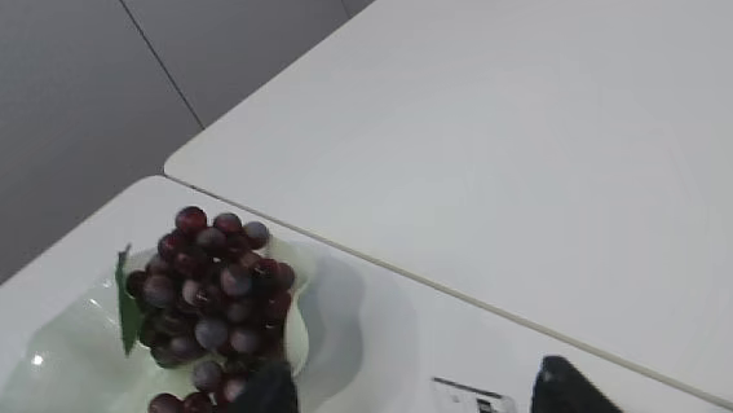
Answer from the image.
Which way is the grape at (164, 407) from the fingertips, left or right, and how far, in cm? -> Probably 14.2 cm to the left.
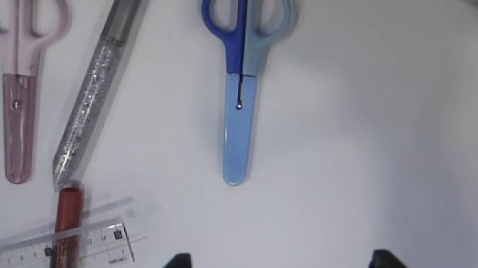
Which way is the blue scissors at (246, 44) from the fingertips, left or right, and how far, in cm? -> Probably 1.5 cm to the left.
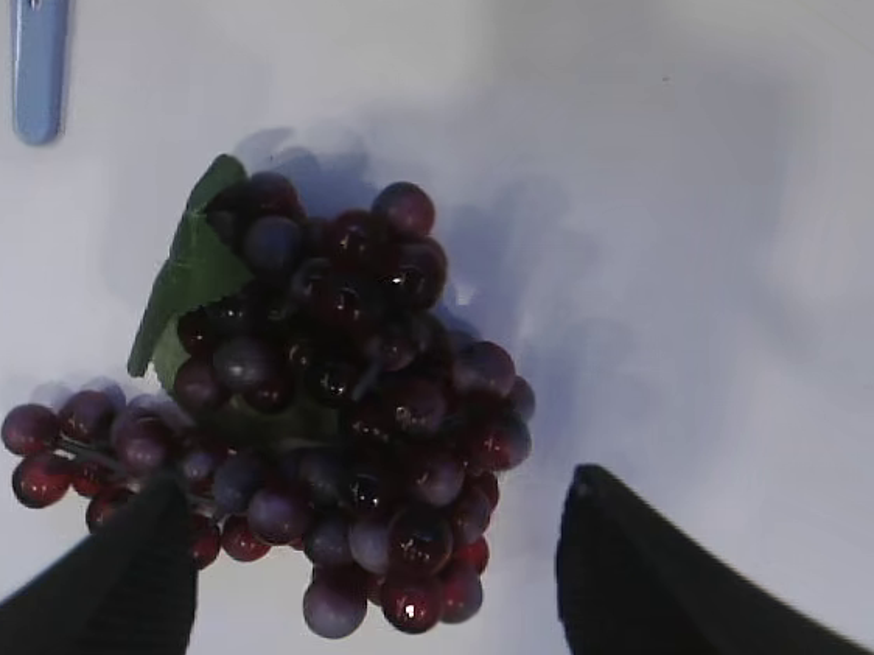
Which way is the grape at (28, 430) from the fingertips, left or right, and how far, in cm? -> Probably 11.4 cm to the left.
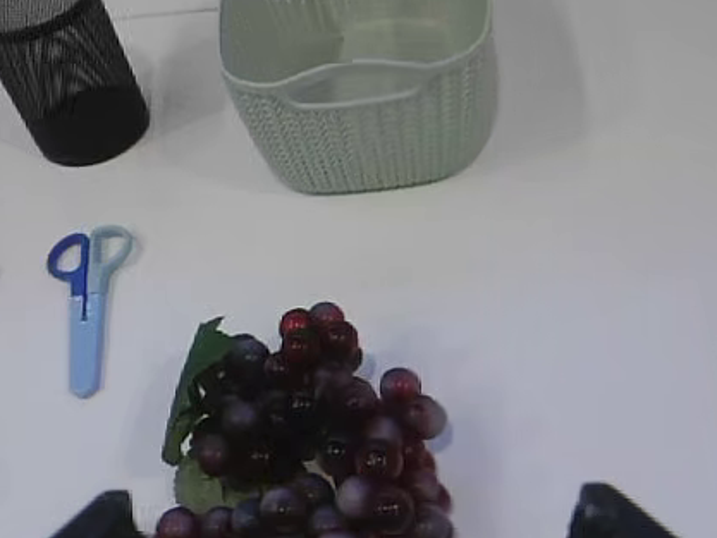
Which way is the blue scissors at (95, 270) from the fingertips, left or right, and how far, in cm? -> Probably 14.2 cm to the left.
